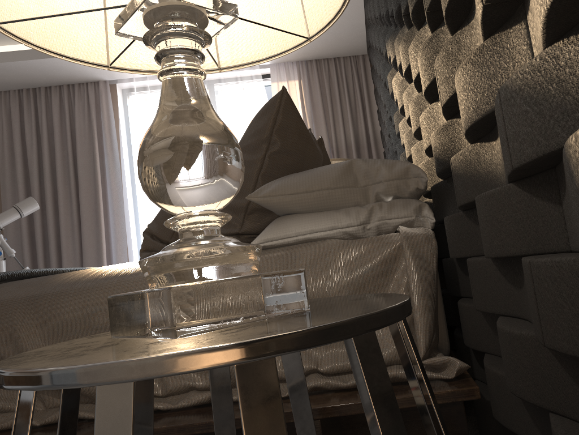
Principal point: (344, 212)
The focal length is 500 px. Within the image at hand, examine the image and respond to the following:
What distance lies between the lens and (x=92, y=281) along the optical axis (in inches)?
49.7

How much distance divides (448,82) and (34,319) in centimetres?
110

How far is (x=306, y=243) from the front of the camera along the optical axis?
126 centimetres

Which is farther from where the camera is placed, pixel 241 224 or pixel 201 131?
pixel 241 224

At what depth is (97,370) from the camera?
1.22 ft

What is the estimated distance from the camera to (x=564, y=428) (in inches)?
22.7

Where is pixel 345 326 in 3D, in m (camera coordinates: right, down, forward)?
(0.00, 0.10, 0.42)

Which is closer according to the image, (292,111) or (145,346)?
(145,346)

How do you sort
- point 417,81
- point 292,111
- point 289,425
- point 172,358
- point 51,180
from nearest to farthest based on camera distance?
point 172,358, point 289,425, point 417,81, point 292,111, point 51,180

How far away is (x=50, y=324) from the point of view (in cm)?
119

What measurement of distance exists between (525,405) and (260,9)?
78cm

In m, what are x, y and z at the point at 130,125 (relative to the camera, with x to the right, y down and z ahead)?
(-1.98, -0.80, 4.60)

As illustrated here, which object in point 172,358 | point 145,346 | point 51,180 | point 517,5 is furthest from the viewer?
point 51,180

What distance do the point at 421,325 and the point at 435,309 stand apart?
0.18 feet

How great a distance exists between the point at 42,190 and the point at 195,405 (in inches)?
165

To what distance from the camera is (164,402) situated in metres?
1.10

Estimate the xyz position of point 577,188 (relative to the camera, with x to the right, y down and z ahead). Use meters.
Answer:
(0.19, -0.02, 0.40)

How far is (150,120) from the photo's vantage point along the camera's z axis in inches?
184

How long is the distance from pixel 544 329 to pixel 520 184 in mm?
191

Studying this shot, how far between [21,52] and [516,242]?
4.59 m

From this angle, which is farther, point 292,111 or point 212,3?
point 292,111

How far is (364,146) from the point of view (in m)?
4.71

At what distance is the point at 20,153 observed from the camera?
174 inches
